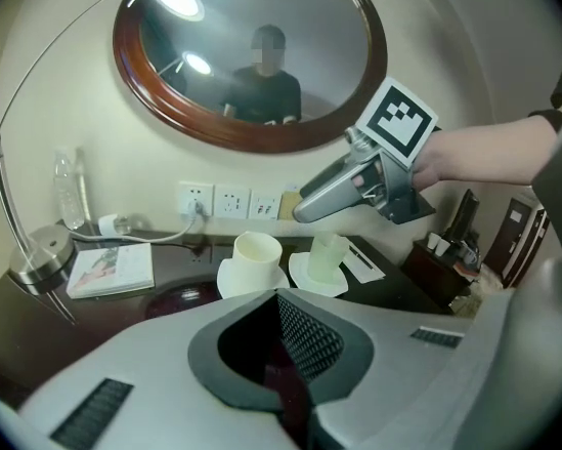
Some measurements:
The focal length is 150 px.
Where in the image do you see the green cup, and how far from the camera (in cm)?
(328, 255), 29.9 centimeters
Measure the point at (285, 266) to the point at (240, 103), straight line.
40.5 centimeters
